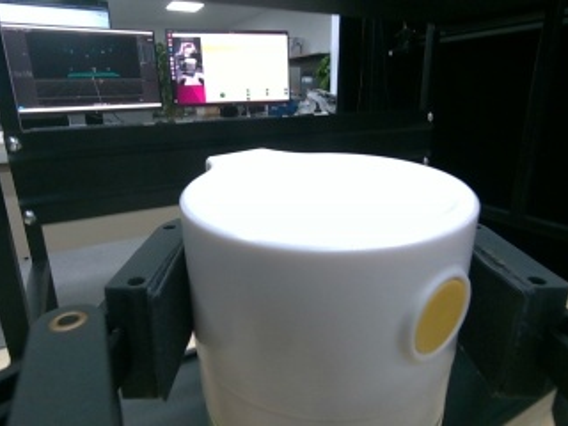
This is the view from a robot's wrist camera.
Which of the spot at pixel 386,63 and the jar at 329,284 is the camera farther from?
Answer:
Between the spot at pixel 386,63 and the jar at 329,284, the object deeper in the scene is the spot at pixel 386,63.
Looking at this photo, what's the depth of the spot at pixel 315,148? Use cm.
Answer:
The spot at pixel 315,148 sits 32.0 cm from the camera.
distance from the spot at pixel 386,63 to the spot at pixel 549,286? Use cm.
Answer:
Between the spot at pixel 386,63 and the spot at pixel 549,286, the distance is 140.0 cm.
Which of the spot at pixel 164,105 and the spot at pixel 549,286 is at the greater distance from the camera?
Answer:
Of the spot at pixel 164,105 and the spot at pixel 549,286, the one with the larger depth is the spot at pixel 164,105.
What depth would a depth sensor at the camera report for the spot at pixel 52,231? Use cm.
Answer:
Seen from the camera, the spot at pixel 52,231 lies at a depth of 122.8 cm.
